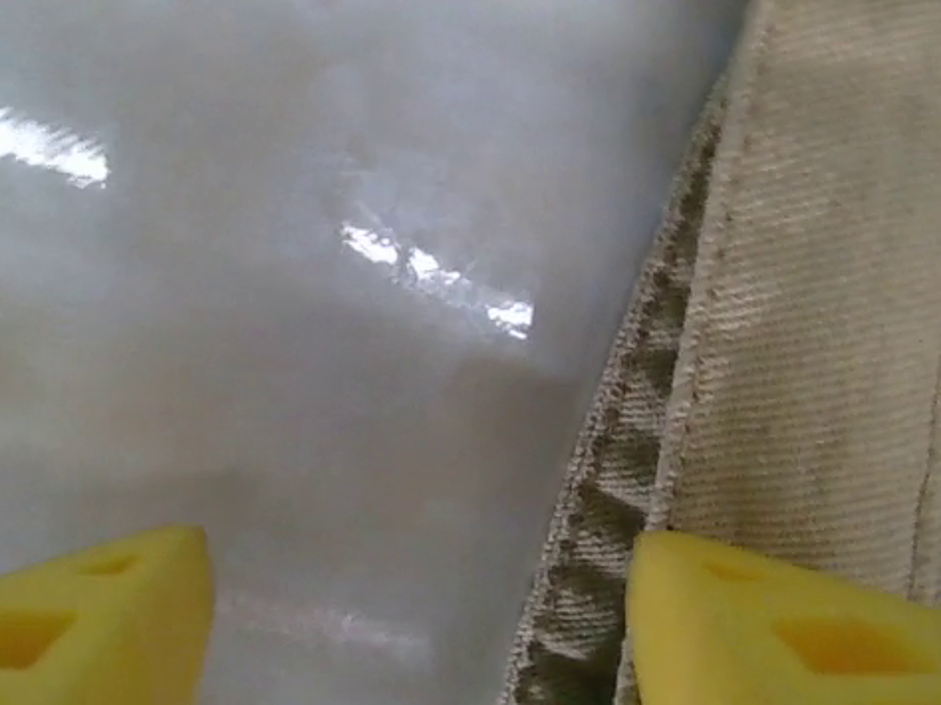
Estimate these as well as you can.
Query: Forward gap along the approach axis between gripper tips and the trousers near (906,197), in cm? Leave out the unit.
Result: 3.4
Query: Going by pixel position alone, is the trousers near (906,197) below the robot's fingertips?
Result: no
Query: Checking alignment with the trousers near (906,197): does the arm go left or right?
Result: right
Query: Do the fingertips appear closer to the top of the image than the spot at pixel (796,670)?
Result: yes
